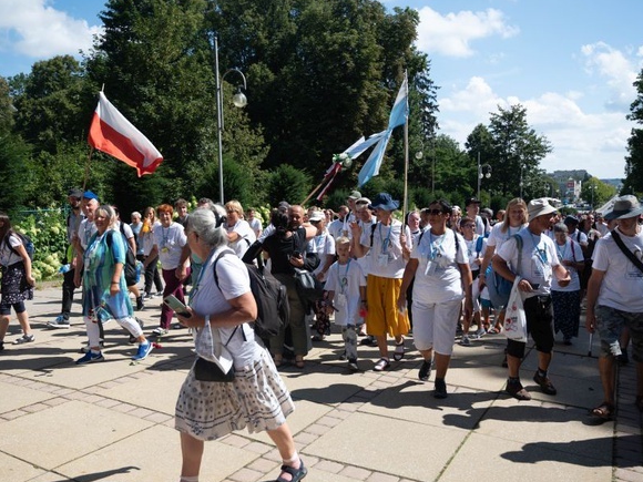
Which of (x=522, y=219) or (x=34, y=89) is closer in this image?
(x=522, y=219)

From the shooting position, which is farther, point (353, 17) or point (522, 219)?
point (353, 17)

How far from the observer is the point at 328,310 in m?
7.38

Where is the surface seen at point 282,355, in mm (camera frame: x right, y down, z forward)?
(-480, 1388, 6399)

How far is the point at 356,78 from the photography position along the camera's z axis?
1530 inches

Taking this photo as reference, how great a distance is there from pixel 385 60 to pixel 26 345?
136ft

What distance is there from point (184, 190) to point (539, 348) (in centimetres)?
2488

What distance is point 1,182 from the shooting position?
500 inches

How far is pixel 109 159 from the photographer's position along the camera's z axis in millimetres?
24705

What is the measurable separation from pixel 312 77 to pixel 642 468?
4004 cm

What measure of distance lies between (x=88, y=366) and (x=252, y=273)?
389 centimetres

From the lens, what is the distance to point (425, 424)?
15.1 ft

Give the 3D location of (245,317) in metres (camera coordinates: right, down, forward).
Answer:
(-0.45, 0.45, 3.11)

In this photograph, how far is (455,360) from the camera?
22.2 ft

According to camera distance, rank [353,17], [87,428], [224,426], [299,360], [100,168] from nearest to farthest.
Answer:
[224,426] → [87,428] → [299,360] → [100,168] → [353,17]

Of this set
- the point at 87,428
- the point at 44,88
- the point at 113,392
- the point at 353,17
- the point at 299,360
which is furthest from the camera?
the point at 44,88

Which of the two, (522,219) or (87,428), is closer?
(87,428)

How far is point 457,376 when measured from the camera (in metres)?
6.06

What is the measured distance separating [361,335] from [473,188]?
167ft

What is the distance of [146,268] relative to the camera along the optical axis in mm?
10745

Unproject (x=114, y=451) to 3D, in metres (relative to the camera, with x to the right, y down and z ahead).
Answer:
(-1.58, 1.61, 3.97)

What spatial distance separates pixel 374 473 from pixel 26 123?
55.3 metres

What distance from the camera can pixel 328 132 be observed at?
39.4 metres
